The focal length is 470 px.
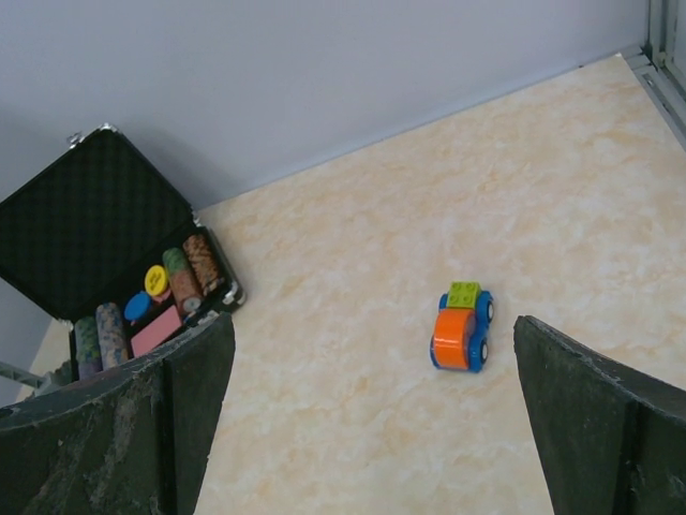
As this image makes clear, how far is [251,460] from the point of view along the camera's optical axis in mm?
562

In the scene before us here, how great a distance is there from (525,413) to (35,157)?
905 millimetres

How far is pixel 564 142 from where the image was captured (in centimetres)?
60.6

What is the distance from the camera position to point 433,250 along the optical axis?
0.61 metres

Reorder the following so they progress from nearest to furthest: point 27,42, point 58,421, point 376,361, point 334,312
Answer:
point 58,421
point 376,361
point 334,312
point 27,42

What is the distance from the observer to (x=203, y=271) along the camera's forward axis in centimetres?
75.5

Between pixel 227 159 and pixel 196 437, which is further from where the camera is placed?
pixel 227 159

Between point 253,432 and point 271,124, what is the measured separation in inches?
19.40

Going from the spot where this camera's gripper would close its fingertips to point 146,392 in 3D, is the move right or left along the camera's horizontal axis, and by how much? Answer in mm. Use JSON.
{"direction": "left", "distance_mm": 49}

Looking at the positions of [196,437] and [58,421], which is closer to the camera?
[58,421]

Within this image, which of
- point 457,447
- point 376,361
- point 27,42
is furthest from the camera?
point 27,42

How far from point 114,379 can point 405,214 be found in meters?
0.60

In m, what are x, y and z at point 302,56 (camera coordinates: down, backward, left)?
(-0.301, -0.702, 0.059)

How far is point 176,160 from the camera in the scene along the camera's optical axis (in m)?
0.87

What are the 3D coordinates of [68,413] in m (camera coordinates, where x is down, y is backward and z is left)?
(0.025, -0.076, 0.043)

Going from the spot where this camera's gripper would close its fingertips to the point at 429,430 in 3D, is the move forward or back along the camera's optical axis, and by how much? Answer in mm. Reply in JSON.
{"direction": "forward", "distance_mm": 330}

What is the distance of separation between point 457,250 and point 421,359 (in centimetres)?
15.3

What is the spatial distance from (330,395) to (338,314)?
11.0cm

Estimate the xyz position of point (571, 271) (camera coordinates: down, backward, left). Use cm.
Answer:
(1.6, -49.9, -25.7)

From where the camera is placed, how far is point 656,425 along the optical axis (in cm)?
6.8

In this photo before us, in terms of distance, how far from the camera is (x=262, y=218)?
824 millimetres

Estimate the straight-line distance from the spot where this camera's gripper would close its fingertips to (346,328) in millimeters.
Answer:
461

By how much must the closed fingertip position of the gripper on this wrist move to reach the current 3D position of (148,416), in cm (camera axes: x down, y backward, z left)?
(1.1, 5.2, 4.9)

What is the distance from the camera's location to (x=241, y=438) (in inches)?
23.10

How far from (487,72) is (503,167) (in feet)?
0.60

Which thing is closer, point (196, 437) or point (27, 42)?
point (196, 437)

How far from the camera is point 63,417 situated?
0.07m
